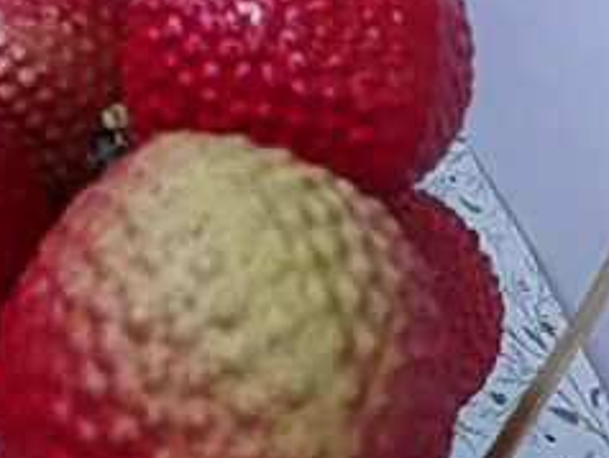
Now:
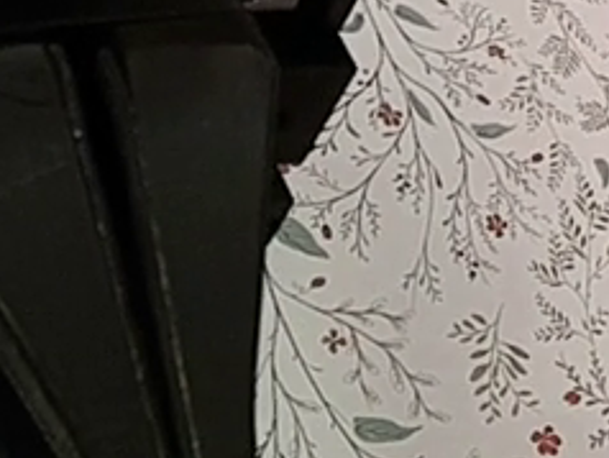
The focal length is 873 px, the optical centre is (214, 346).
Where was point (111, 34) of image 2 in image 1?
moved
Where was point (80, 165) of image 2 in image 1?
moved
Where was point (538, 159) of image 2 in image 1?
hidden
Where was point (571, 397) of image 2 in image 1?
hidden
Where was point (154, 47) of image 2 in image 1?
moved
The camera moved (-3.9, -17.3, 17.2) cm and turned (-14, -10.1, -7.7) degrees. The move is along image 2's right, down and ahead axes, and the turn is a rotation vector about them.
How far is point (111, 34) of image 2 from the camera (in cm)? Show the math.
Match in image 1: it moved, so can't triangulate
Depth ≈ 9.5 cm
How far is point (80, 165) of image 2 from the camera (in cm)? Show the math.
Match in image 1: it moved, so can't triangulate
Depth ≈ 9.0 cm
